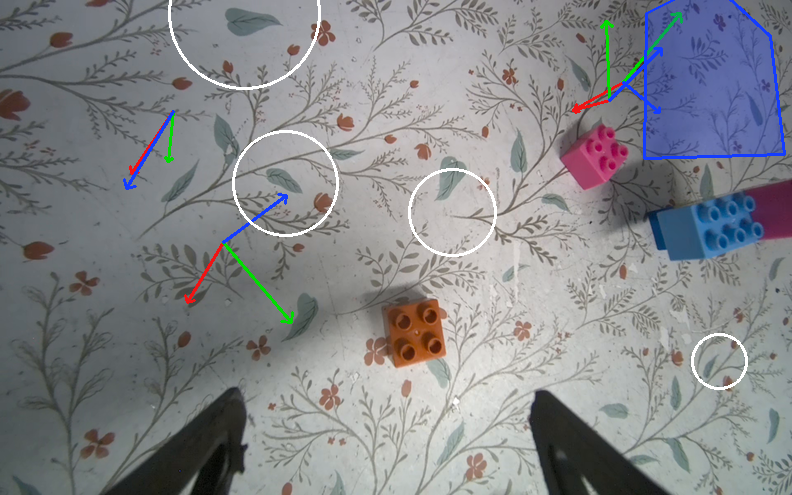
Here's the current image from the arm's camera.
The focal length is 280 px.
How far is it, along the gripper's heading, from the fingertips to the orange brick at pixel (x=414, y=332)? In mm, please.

60mm

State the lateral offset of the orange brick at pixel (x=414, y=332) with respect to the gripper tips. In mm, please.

Right: 10mm

